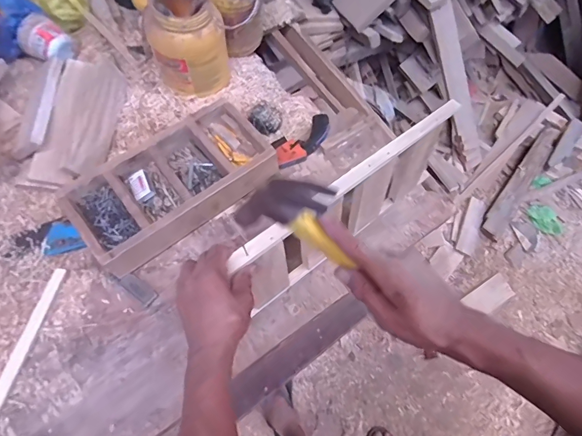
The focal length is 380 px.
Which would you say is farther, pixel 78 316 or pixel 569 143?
pixel 569 143

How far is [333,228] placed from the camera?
368 mm

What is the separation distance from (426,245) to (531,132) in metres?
0.859

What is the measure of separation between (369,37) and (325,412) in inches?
52.18

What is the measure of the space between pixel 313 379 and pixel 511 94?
1.717m

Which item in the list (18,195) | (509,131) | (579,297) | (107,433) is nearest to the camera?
(107,433)

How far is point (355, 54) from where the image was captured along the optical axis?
140.0cm

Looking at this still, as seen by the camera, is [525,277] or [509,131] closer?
[525,277]

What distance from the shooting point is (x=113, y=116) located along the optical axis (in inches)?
34.17

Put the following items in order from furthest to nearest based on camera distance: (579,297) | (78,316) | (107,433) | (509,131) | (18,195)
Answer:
(509,131) > (579,297) > (18,195) > (78,316) > (107,433)

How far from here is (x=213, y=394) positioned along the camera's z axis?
38.2cm

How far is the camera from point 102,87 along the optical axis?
84.6cm

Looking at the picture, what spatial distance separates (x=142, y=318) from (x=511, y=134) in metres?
1.717

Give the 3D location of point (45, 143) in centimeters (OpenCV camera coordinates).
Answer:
(-48.3, -14.7, 80.0)

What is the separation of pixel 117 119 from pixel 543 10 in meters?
1.798

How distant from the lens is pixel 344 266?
38.5 centimetres

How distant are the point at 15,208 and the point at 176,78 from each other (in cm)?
41.4

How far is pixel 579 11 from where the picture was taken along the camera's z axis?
62.52 inches

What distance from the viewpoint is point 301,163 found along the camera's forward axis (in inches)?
33.95

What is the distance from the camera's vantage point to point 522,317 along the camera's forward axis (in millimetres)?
1434

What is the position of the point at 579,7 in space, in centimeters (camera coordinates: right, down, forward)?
(130.8, -95.7, 157.5)

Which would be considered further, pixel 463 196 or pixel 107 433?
pixel 463 196

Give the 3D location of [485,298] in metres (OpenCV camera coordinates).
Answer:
(0.778, 0.323, 1.426)
